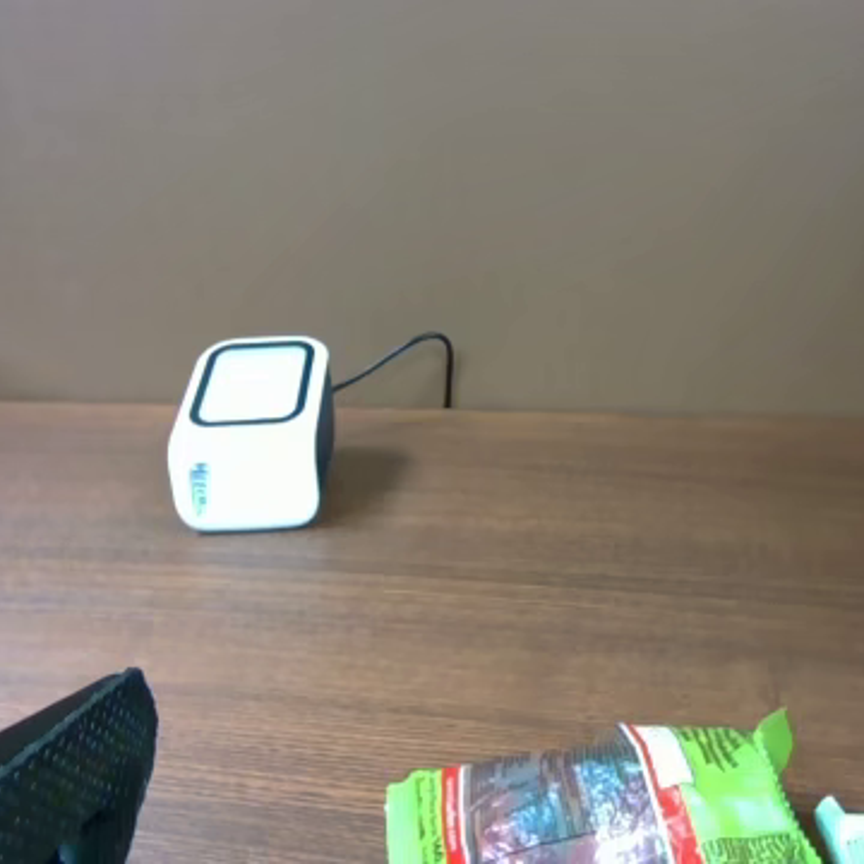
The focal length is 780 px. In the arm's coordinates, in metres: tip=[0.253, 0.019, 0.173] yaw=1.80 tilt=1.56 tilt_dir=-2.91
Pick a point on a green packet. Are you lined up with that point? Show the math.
Green packet: pixel (663, 795)
Where the gripper would land if it went straight down: below the image
Gap right in the image ≈ 0.038 m
Gap up in the image ≈ 0.098 m
Image right, in the arm's axes = (cos(yaw), sin(yaw)) = (cos(1.80), sin(1.80)) = (-0.227, 0.974)
Image up, in the arm's axes = (-sin(yaw), cos(yaw)) = (-0.974, -0.227)
Move = gap right × image right + gap up × image up = 0.038 × (-0.227, 0.974) + 0.098 × (-0.974, -0.227) = (-0.104, 0.015) m
Goal = tip + move = (0.253, 0.019) + (-0.104, 0.015) = (0.149, 0.034) m
Distance to move = √((-0.104)² + 0.015²) = 0.105 m
Lined up (within 0.02 m)? 0.105 ≥ 0.02, so no
